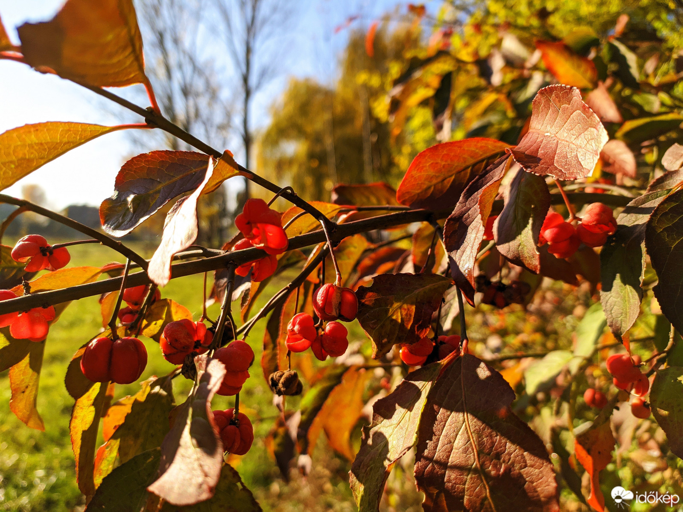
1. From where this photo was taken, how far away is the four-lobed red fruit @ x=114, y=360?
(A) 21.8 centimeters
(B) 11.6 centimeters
(B)
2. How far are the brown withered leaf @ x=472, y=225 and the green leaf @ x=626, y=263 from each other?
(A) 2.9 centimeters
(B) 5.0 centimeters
(B)
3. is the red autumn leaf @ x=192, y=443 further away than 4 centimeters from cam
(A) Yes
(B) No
(A)
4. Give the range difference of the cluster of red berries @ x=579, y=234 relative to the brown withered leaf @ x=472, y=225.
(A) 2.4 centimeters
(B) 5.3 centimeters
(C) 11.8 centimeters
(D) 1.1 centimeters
(A)
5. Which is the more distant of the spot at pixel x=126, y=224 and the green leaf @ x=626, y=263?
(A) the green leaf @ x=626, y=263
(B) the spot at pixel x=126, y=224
(A)
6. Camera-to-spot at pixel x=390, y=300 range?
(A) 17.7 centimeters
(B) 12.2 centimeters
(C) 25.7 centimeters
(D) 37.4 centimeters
(B)
